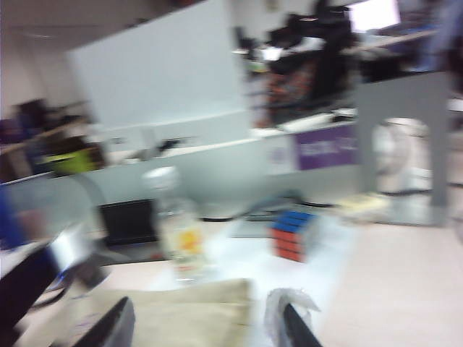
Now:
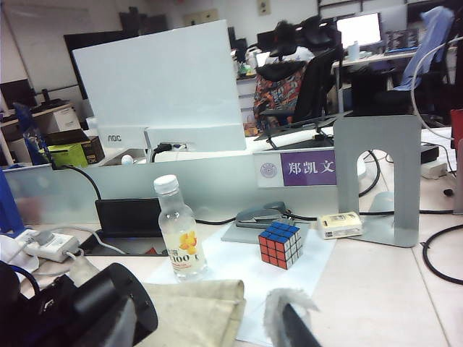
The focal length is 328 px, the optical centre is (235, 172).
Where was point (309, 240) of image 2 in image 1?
[328, 228]
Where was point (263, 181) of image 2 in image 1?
[275, 168]
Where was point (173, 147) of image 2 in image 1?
[177, 143]
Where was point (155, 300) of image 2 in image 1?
[153, 310]
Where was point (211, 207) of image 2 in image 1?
[219, 202]
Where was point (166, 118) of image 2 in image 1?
[167, 112]
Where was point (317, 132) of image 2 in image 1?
[334, 114]
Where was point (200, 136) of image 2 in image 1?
[203, 128]
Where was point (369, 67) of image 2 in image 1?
[386, 52]
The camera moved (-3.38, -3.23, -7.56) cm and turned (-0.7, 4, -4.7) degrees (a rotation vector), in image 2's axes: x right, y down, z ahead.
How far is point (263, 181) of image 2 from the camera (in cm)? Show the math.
In image 1: (275, 168)
Lens distortion: small
Without the rotation = (275, 168) rotated by (0.7, -4, 4.7) degrees = (252, 166)
Shift in y = 166 - 181 = -15 px
Pixels from centre = 166 - 172 = -6 px
Depth = (focal length * move down - pixels from centre * move ahead) / shift = (328 * (-3.23) - (-6) * (-7.56)) / (-15) = (-1059.44 - 45.36) / (-15) = -1104.8 / (-15) = 73.7 cm
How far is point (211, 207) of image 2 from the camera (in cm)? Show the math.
In image 1: (219, 202)
Lens distortion: small
Without the rotation = (219, 202) rotated by (0.7, -4, 4.7) degrees = (194, 196)
Shift in x = 194 - 211 = -17 px
Pixels from centre = 194 - 235 = -41 px
Depth = (focal length * move right - pixels from centre * move ahead) / shift = (328 * (-3.38) - (-41) * (-7.56)) / (-17) = (-1108.64 - 309.96) / (-17) = -1418.6 / (-17) = 83.4 cm
